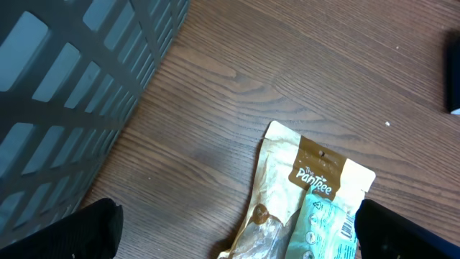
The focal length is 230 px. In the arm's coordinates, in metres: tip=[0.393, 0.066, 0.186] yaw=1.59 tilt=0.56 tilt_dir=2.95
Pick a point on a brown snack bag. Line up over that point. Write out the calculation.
Brown snack bag: at (297, 165)
Going straight down, the gripper lands at: (209, 171)
Gap right in the picture ≈ 0.105 m
Gap up in the picture ≈ 0.009 m
Picture right, in the arm's axes = (cos(yaw), sin(yaw)) = (cos(1.59), sin(1.59)) = (-0.019, 1.000)
Picture up, in the arm's axes = (-sin(yaw), cos(yaw)) = (-1.000, -0.019)
Move = gap right · picture right + gap up · picture up = 0.105 · (-0.019, 1.000) + 0.009 · (-1.000, -0.019) = (-0.011, 0.105) m
New position = tip + move = (0.393, 0.066) + (-0.011, 0.105) = (0.382, 0.171) m
Distance to move = √((-0.011)² + 0.105²) = 0.106 m
Lined up to begin with (within 0.02 m)? 0.106 ≥ 0.02, so no
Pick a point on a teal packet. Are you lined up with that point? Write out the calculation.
Teal packet: at (323, 237)
Going straight down, the gripper lands at: (209, 171)
Gap right in the picture ≈ 0.123 m
Gap up in the picture ≈ -0.067 m
Picture right, in the arm's axes = (cos(yaw), sin(yaw)) = (cos(1.59), sin(1.59)) = (-0.019, 1.000)
Picture up, in the arm's axes = (-sin(yaw), cos(yaw)) = (-1.000, -0.019)
Move = gap right · picture right + gap up · picture up = 0.123 · (-0.019, 1.000) + (-0.067) · (-1.000, -0.019) = (0.065, 0.124) m
New position = tip + move = (0.393, 0.066) + (0.065, 0.124) = (0.458, 0.190) m
Distance to move = √(0.065² + 0.124²) = 0.140 m
Lined up (within 0.02 m)? 0.140 ≥ 0.02, so no
